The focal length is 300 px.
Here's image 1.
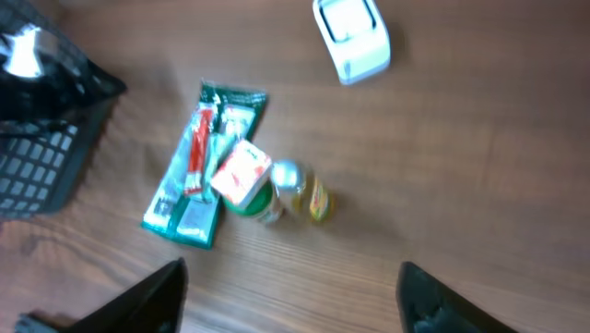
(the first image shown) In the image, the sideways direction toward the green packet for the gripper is left.
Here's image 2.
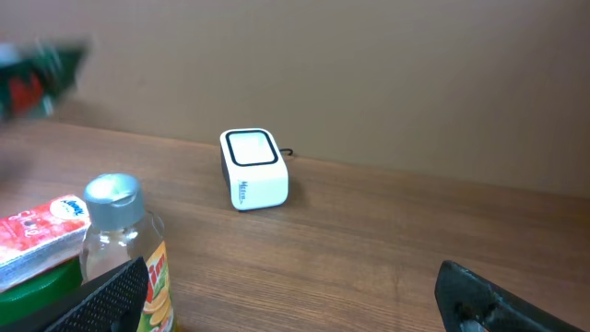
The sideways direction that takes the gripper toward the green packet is left.
